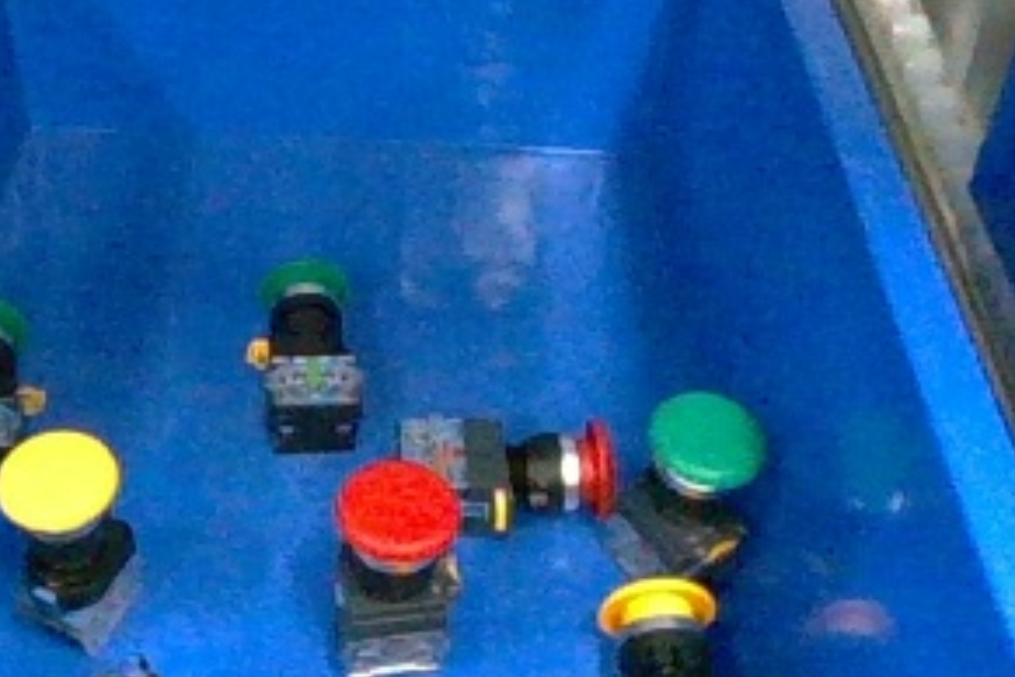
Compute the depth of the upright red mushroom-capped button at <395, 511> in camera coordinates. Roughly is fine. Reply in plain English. The scene depth at the upright red mushroom-capped button at <395, 511> is 438 millimeters.
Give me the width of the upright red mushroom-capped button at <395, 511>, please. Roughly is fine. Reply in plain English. The span of the upright red mushroom-capped button at <395, 511> from edge to edge is 40 millimeters.
